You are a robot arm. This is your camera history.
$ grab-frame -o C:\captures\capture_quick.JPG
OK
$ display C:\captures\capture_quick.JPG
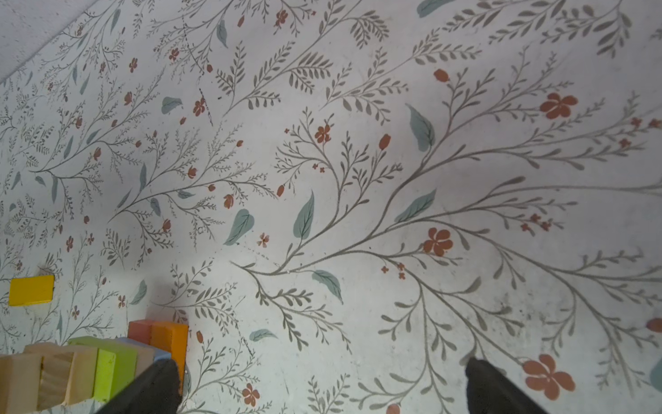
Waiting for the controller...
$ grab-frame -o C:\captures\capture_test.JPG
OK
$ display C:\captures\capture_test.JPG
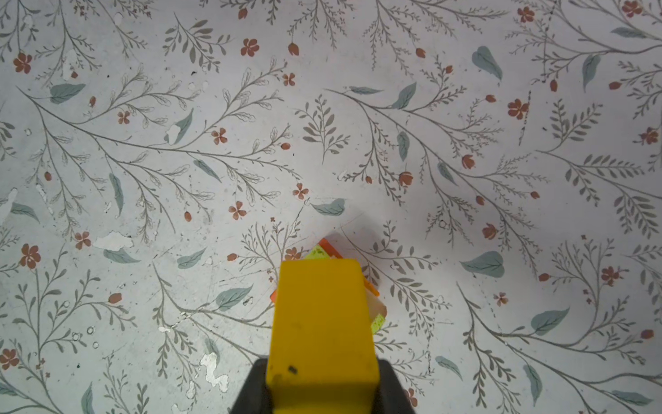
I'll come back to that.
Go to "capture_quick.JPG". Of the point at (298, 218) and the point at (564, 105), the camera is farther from the point at (298, 218).
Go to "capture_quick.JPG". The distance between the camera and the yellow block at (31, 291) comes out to 34.3cm.
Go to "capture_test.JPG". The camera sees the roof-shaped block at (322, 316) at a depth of 8.9cm.
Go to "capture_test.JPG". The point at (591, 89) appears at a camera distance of 25.9cm.
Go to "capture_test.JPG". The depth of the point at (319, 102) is 25.9cm.
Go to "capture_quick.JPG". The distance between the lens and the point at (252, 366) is 21.6cm.
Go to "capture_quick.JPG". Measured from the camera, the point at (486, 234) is 16.6cm away.
